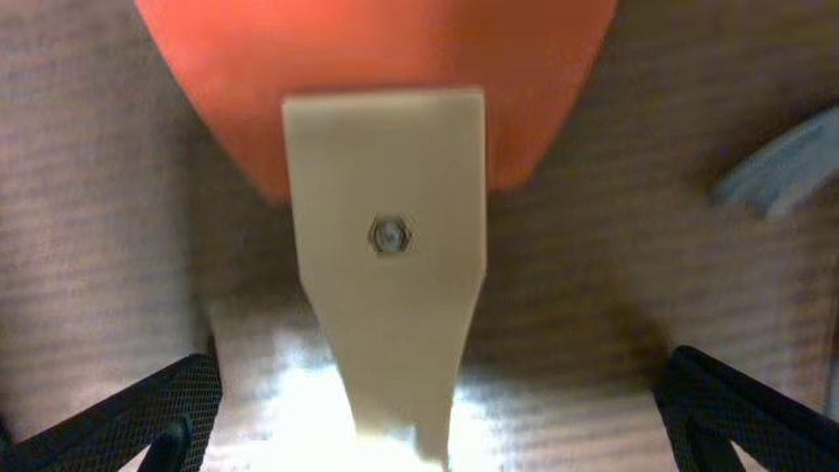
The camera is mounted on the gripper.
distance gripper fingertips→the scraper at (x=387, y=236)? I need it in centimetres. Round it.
4 centimetres
